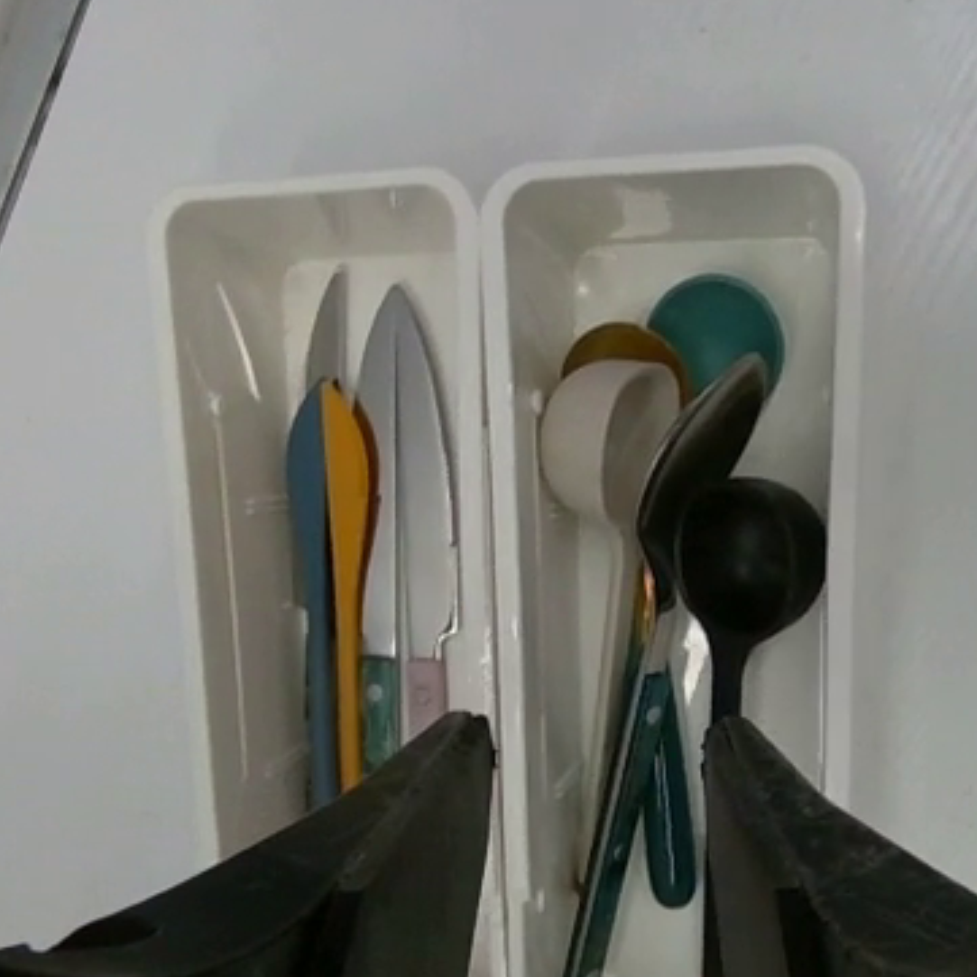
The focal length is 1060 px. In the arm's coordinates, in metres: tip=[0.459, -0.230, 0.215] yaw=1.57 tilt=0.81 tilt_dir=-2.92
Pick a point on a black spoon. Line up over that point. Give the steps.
Black spoon: pixel (751, 542)
Spot straight below the gripper: (741, 599)
Gap right in the picture ≈ 0.003 m
Gap up in the picture ≈ 0.017 m
Picture right, in the arm's axes = (cos(yaw), sin(yaw)) = (cos(1.57), sin(1.57)) = (0.001, 1.000)
Picture up, in the arm's axes = (-sin(yaw), cos(yaw)) = (-1.000, 0.001)
Move = gap right × picture right + gap up × picture up = 0.003 × (0.001, 1.000) + 0.017 × (-1.000, 0.001) = (-0.017, 0.003) m
New position = tip + move = (0.459, -0.230) + (-0.017, 0.003) = (0.442, -0.227) m
Distance to move = √((-0.017)² + 0.003²) = 0.017 m
Lined up before moving (within 0.02 m)? 0.017 < 0.02, so yes
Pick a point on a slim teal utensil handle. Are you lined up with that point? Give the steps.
Slim teal utensil handle: pixel (380, 683)
Spot straight below the gripper: (741, 599)
Gap right in the picture ≈ -0.123 m
Gap up in the picture ≈ -0.031 m
Picture right, in the arm's axes = (cos(yaw), sin(yaw)) = (cos(1.57), sin(1.57)) = (0.001, 1.000)
Picture up, in the arm's axes = (-sin(yaw), cos(yaw)) = (-1.000, 0.001)
Move = gap right × picture right + gap up × picture up = -0.123 × (0.001, 1.000) + (-0.031) × (-1.000, 0.001) = (0.031, -0.123) m
New position = tip + move = (0.459, -0.230) + (0.031, -0.123) = (0.490, -0.353) m
Distance to move = √(0.031² + (-0.123)²) = 0.127 m
Lined up (within 0.02 m)? 0.127 ≥ 0.02, so no
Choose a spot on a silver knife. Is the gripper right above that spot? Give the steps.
Silver knife: pixel (426, 474)
Spot straight below the gripper: (741, 599)
Gap right in the picture ≈ -0.104 m
Gap up in the picture ≈ 0.038 m
Picture right, in the arm's axes = (cos(yaw), sin(yaw)) = (cos(1.57), sin(1.57)) = (0.001, 1.000)
Picture up, in the arm's axes = (-sin(yaw), cos(yaw)) = (-1.000, 0.001)
Move = gap right × picture right + gap up × picture up = -0.104 × (0.001, 1.000) + 0.038 × (-1.000, 0.001) = (-0.038, -0.104) m
New position = tip + move = (0.459, -0.230) + (-0.038, -0.104) = (0.421, -0.334) m
Distance to move = √((-0.038)² + (-0.104)²) = 0.111 m
Lined up (within 0.02 m)? 0.111 ≥ 0.02, so no
